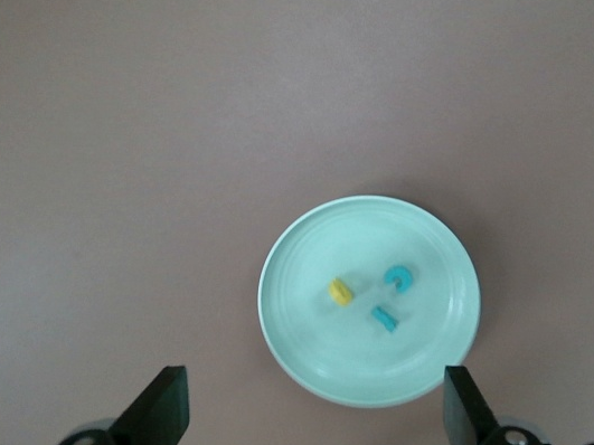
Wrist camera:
### How far are you from the plate located at [332, 347]? Measure from the fingertips.
roughly 26.0 centimeters

